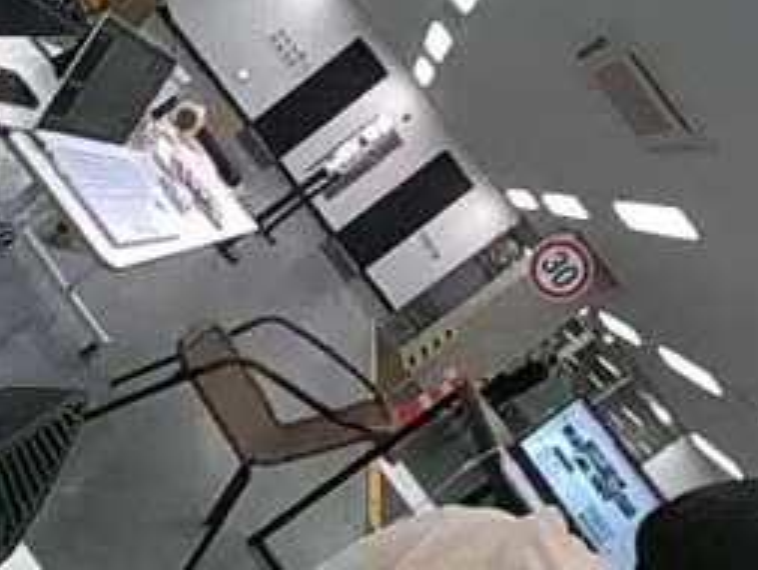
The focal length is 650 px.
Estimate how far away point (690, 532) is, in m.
0.67
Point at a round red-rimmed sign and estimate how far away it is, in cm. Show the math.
Location: (561, 268)
Endpoints: (563, 235), (563, 301)
Size in the image = 301 - 235 = 66 px
Real size ~ 47.3 cm
Distance from the camera = focal length * real size / size in the image = 650 * 47.3 / 66 = 465.8 cm
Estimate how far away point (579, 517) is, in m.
1.39
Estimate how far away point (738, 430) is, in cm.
699.3
